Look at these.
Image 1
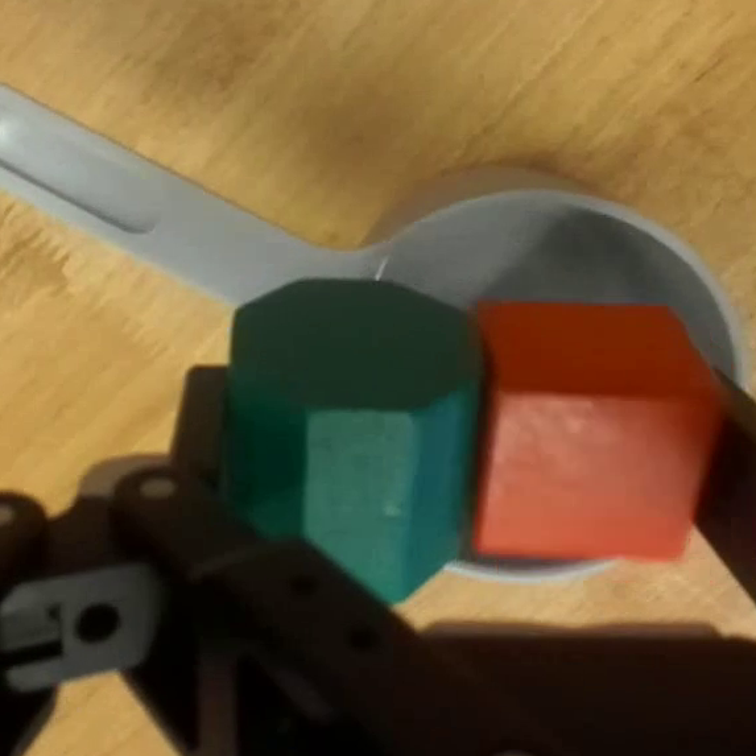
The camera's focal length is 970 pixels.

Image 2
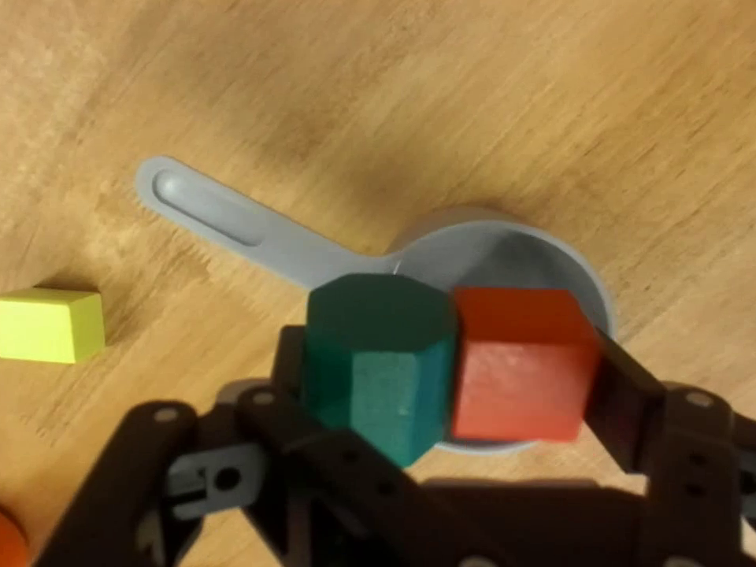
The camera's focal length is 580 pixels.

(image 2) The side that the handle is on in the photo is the left.
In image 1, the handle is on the left.
